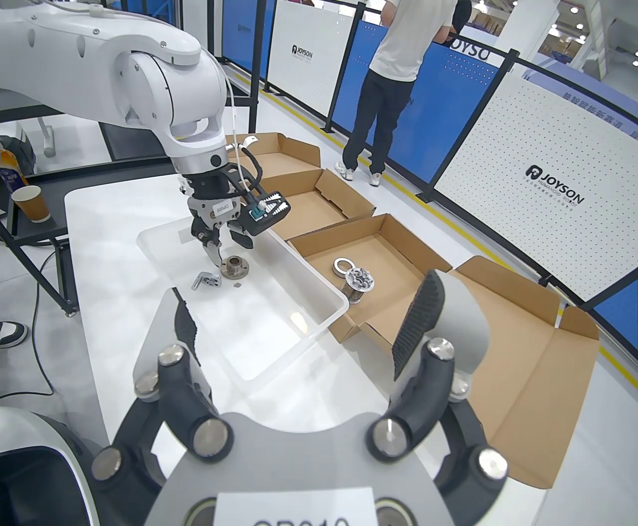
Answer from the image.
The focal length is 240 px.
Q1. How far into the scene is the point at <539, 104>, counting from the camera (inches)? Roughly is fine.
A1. About 53 inches.

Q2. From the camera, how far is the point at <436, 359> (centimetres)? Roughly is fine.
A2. Close to 7 centimetres.

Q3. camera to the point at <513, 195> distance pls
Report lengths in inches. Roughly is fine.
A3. Its depth is about 63 inches.

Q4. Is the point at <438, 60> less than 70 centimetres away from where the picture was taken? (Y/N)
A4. N

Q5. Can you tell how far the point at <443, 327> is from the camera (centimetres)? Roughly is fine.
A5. Roughly 8 centimetres from the viewpoint.

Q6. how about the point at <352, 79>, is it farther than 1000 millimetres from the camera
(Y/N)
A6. Y

